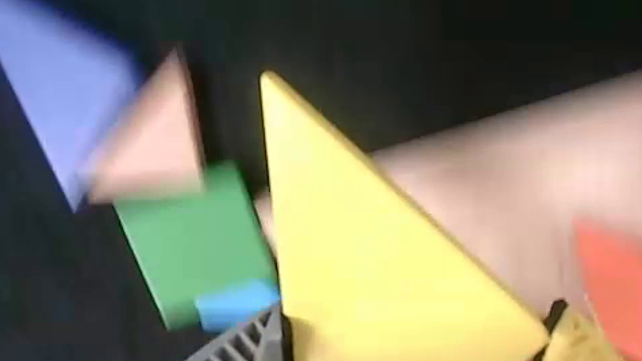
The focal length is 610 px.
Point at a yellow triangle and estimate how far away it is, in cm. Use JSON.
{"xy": [407, 333], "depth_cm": 11.6}
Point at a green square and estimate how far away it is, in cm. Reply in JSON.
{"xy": [198, 245], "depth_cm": 17.8}
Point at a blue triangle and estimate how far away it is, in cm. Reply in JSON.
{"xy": [72, 79], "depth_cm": 16.0}
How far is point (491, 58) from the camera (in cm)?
15.3
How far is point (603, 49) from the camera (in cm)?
15.1
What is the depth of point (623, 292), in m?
0.18
